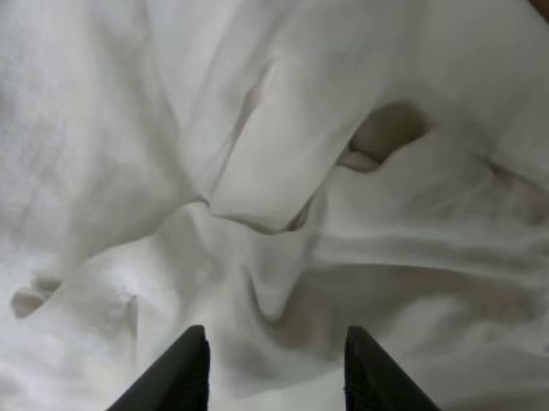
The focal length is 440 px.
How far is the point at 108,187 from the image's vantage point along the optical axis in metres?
0.117

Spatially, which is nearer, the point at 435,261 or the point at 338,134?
the point at 338,134

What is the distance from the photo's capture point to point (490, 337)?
0.149m

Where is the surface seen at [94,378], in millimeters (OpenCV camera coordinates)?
(-60, 58, 149)

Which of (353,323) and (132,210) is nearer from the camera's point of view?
(132,210)

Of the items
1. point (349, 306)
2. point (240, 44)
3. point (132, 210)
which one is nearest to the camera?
point (240, 44)

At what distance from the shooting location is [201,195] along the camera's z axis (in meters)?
0.124

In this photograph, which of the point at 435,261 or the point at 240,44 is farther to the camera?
the point at 435,261

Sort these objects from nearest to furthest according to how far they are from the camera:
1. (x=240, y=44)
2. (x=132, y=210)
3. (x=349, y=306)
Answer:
(x=240, y=44) → (x=132, y=210) → (x=349, y=306)

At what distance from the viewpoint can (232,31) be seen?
101 millimetres

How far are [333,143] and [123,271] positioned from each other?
6.9 cm

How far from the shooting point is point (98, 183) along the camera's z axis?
11.5 centimetres

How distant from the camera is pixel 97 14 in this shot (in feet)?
0.322

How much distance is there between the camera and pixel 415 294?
145 mm

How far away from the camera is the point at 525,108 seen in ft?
0.400

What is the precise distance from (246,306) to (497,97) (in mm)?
94

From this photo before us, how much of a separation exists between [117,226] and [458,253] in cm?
10.2

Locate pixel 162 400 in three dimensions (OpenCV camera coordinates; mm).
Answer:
(-16, 28, 64)

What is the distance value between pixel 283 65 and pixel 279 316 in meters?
0.076

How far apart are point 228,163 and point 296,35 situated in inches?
1.47

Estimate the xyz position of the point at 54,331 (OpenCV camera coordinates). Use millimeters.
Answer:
(-68, 39, 136)

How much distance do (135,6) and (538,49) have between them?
0.104 meters

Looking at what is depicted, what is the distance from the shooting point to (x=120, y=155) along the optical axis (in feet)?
0.370
